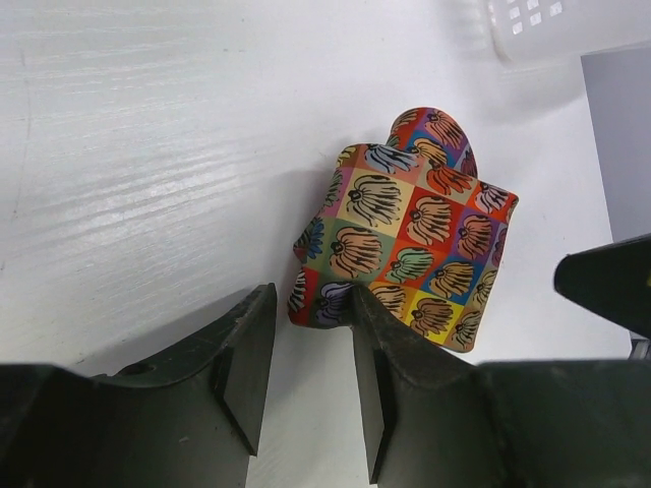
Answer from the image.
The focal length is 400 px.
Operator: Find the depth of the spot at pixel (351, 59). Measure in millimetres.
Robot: 193 mm.
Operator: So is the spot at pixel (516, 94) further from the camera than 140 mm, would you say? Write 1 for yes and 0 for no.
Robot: 1
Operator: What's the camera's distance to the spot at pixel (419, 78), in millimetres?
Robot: 231 mm.
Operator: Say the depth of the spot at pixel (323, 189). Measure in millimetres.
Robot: 176 mm.
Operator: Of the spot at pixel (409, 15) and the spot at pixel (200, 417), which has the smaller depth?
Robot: The spot at pixel (200, 417).
